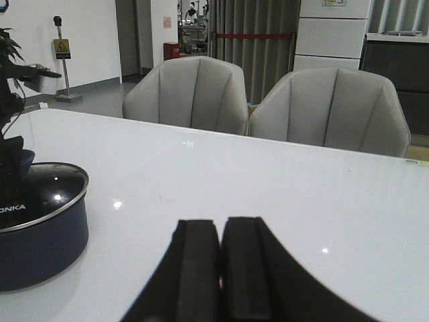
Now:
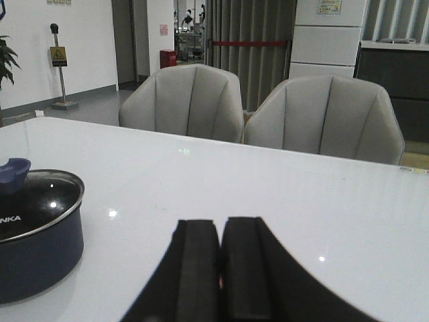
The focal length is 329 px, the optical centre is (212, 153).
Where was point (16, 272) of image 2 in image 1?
[21, 261]
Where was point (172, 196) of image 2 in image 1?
[176, 188]
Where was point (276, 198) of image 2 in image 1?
[280, 190]
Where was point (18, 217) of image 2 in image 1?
[23, 206]
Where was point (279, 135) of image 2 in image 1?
[284, 127]
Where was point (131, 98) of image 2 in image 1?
[135, 90]
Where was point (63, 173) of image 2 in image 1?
[67, 165]
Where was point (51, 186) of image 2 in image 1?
[56, 178]
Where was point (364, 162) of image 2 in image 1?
[369, 155]
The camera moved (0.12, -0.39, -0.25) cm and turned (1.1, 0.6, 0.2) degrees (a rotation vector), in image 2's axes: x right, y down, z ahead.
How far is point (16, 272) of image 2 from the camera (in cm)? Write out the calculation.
In image 1: (21, 261)
Lens distortion: small
Without the rotation = (21, 261) rotated by (-1.1, -0.6, -0.2) degrees = (15, 269)
Shift in y = 269 - 272 = -3 px, too small to triangulate
Depth ≈ 37.4 cm
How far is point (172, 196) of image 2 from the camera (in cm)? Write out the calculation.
In image 1: (176, 188)
Lens distortion: small
Without the rotation = (176, 188) rotated by (-1.1, -0.6, -0.2) degrees = (173, 195)
Shift in x = 173 - 172 = 1 px, too small to triangulate
Depth ≈ 64.4 cm
